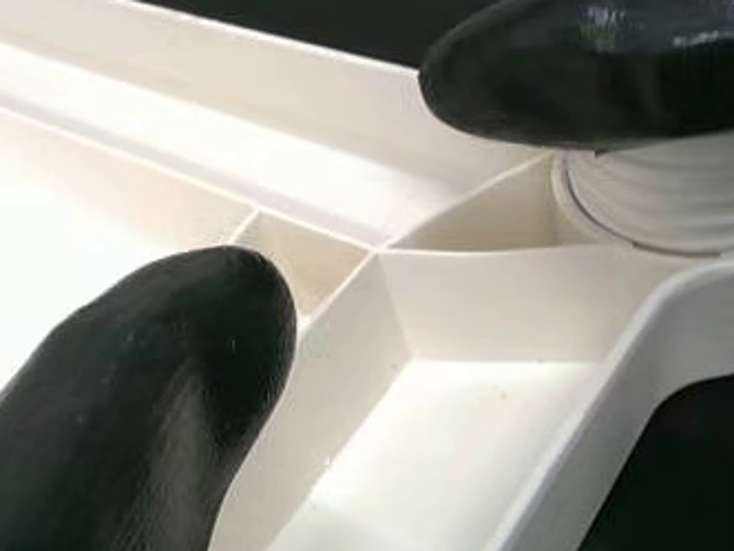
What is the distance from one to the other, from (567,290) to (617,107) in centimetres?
5.2

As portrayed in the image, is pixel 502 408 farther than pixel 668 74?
Yes

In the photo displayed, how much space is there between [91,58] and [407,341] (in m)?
0.161

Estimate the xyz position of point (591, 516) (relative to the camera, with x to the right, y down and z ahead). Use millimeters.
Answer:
(39, 42, 158)

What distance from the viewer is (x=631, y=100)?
121mm

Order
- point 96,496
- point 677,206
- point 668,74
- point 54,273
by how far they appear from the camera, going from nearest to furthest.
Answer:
point 96,496
point 668,74
point 677,206
point 54,273

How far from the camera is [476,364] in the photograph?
188mm

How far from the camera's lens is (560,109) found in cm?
13.2

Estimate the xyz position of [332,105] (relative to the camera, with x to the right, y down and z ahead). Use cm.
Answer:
(-0.9, -4.4, 23.3)

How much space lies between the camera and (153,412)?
72 millimetres

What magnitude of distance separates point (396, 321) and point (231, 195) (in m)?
0.045

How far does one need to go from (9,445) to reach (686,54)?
0.090 meters

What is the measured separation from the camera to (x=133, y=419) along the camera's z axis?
7.0 centimetres

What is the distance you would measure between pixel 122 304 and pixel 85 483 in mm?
20

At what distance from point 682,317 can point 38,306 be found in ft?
0.497

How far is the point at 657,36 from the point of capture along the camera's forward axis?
0.371 ft

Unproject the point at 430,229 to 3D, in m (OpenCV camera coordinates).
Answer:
(0.013, -0.010, 0.184)

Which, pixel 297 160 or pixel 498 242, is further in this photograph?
pixel 297 160

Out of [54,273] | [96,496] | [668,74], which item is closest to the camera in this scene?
[96,496]

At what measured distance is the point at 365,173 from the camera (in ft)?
0.761

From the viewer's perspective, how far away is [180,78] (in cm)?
26.7

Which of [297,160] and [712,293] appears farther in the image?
[297,160]

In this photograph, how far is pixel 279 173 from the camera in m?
0.242
